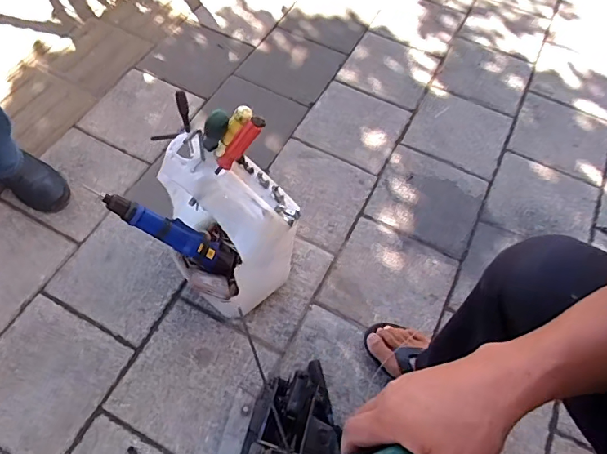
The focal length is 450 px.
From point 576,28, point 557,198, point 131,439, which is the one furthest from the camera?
point 576,28

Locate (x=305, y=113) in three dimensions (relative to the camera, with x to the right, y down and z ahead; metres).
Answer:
(0.004, -0.302, 1.194)

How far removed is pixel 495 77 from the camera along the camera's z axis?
4.383ft

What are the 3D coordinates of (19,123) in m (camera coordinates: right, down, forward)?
(-0.713, -0.259, 1.096)

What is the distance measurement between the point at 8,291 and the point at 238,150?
620 mm

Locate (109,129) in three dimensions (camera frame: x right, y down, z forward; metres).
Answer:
(-0.492, -0.247, 1.118)

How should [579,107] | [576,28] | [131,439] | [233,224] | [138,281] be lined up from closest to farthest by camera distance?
[233,224] → [131,439] → [138,281] → [579,107] → [576,28]

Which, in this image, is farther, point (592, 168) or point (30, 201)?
point (592, 168)

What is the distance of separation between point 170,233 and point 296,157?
41.4cm

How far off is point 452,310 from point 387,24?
899 mm

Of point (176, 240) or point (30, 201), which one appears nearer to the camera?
point (176, 240)

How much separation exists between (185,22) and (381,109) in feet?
2.09

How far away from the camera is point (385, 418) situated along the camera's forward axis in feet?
1.23

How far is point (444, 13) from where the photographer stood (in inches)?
57.65

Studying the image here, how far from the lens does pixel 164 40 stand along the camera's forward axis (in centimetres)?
127.0

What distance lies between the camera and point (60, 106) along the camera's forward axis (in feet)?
3.70

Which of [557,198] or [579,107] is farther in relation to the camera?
[579,107]

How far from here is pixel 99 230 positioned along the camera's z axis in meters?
0.99

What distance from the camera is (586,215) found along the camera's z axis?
1120 millimetres

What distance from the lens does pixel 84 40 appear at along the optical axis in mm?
1242

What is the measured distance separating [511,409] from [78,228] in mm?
916

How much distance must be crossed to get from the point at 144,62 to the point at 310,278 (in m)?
0.77

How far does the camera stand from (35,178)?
96.1cm
